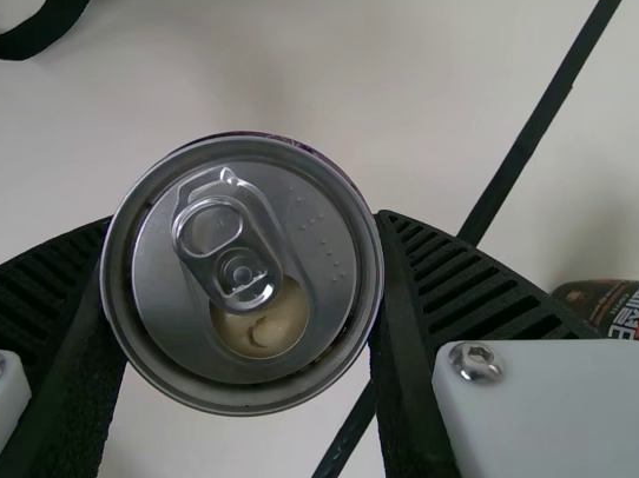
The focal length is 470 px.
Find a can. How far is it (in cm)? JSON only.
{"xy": [243, 257], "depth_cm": 8.6}
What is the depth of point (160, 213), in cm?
9.1
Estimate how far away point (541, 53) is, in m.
0.40
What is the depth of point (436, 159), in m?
0.37
